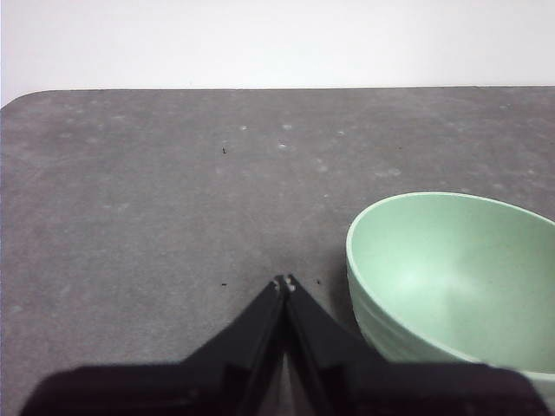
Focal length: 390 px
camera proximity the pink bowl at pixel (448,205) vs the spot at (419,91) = not in view
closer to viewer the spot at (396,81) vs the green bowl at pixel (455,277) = green bowl at pixel (455,277)
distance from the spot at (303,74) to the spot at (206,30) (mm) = 197
